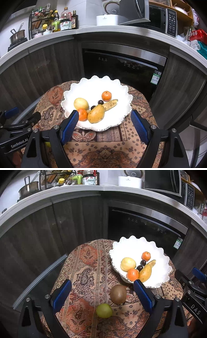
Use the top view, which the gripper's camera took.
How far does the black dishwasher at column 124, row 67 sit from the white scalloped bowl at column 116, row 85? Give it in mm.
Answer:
About 159 millimeters.
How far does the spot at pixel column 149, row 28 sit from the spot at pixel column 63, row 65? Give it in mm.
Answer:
About 723 millimeters.
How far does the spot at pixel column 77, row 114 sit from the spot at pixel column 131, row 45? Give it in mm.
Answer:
About 426 millimeters.
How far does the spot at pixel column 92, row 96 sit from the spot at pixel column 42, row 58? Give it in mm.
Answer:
About 407 millimeters.
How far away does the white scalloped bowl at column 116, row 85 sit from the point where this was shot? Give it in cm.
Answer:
About 39 centimeters.
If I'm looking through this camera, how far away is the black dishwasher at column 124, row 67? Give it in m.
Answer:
About 0.47 meters.
